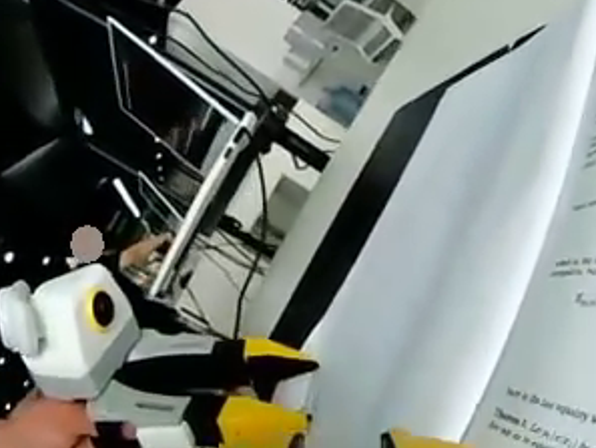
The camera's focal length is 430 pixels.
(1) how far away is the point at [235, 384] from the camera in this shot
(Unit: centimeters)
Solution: About 26.6 cm.
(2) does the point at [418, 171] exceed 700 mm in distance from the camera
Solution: No.
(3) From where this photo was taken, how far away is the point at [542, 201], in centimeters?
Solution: About 14.6 cm.
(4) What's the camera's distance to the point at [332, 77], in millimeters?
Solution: About 3900 mm.
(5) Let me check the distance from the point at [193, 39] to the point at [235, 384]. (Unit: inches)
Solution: About 183.6 in.
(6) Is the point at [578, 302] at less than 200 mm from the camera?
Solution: Yes.
